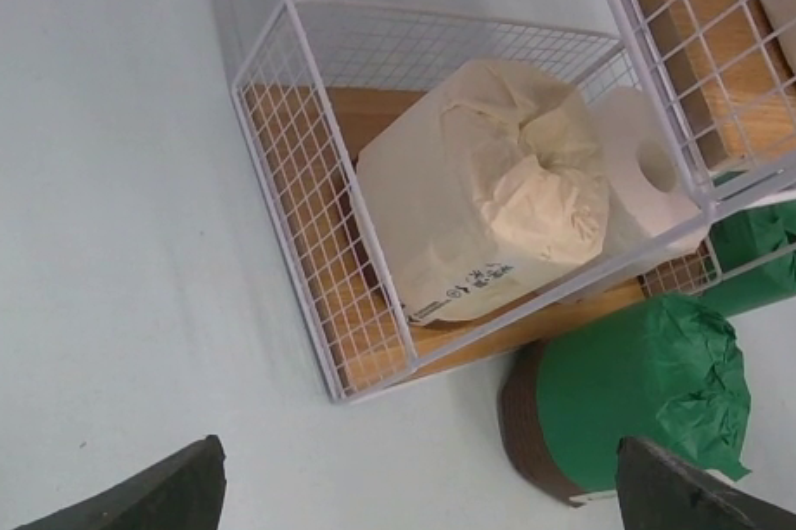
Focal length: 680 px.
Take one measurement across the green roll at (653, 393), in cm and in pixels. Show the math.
Real size ≈ 14.9 cm
Edge pixels: (502, 415), (745, 380)
Size in the image = √((745 - 502)² + (415 - 380)²) = 246 px
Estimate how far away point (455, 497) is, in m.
0.41
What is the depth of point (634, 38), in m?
0.20
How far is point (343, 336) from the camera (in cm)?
37.7
